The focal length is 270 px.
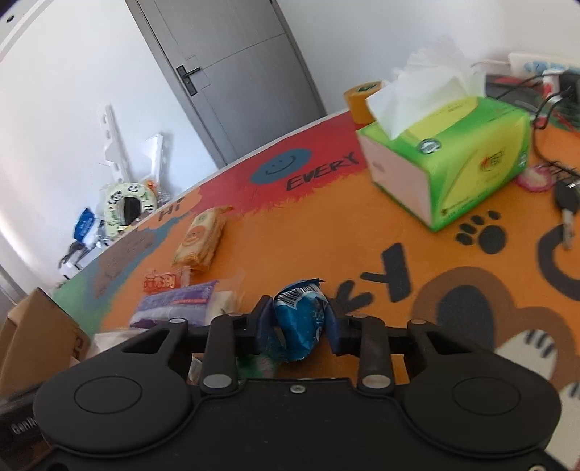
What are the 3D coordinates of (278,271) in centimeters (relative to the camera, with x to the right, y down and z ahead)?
(-1.6, 2.5, 21.6)

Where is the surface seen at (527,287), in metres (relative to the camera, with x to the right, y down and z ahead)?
(0.137, 0.029, 0.116)

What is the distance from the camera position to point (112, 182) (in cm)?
153.7

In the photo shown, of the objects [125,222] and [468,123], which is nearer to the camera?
[468,123]

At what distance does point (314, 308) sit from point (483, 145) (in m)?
0.152

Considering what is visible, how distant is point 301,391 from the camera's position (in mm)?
54

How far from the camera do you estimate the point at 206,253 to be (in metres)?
0.255

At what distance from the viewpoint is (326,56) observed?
121.3 centimetres

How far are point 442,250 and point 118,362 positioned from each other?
184 mm

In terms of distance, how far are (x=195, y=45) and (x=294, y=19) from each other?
0.628m

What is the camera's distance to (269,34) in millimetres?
1378

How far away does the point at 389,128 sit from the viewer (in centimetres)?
17.5

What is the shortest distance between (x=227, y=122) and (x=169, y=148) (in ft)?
1.406

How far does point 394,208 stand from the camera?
8.46 inches

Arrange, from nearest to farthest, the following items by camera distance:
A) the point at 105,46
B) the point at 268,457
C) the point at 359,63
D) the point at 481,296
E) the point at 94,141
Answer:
the point at 268,457 < the point at 481,296 < the point at 359,63 < the point at 105,46 < the point at 94,141

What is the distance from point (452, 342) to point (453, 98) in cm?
18.4

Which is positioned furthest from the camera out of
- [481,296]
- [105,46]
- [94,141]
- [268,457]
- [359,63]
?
[94,141]

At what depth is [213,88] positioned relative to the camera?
1485 millimetres

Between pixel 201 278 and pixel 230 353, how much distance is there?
0.195 metres

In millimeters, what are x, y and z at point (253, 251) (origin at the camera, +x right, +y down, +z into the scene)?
(-41, 11, 249)

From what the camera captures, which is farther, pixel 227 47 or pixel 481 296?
pixel 227 47

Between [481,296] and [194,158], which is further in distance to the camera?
[194,158]

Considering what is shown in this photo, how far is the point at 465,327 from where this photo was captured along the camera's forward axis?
4.79 inches
